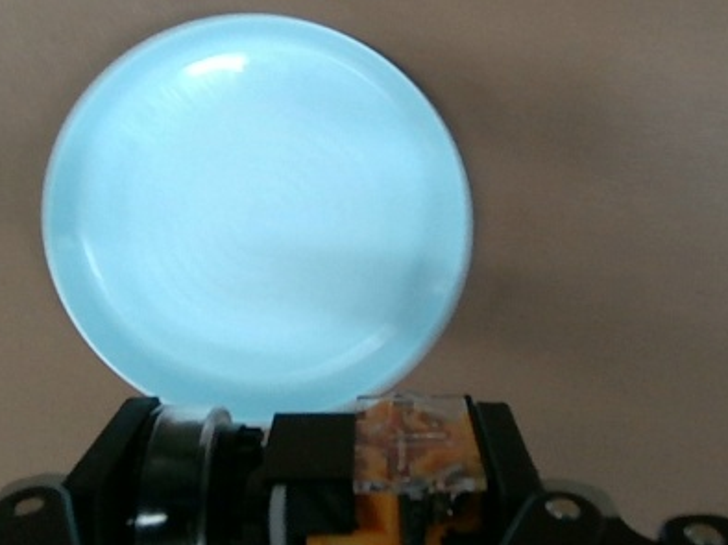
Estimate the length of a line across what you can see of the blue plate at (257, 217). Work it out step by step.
True size ≈ 18.7 cm
Edges: (50, 166), (467, 267)
Size in pixels = sqrt((467 - 50)^2 + (267 - 166)^2) = 429 px
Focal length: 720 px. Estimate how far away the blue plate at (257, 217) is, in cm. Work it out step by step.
Distance from the camera = focal length * true size / size in pixels = 720 * 18.7 / 429 = 31.4 cm
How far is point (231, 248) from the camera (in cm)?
32.8
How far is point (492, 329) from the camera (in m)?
0.348
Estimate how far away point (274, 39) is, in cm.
30.6
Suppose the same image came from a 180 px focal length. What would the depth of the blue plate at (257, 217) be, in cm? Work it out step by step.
Distance from the camera = focal length * true size / size in pixels = 180 * 18.7 / 429 = 7.8 cm
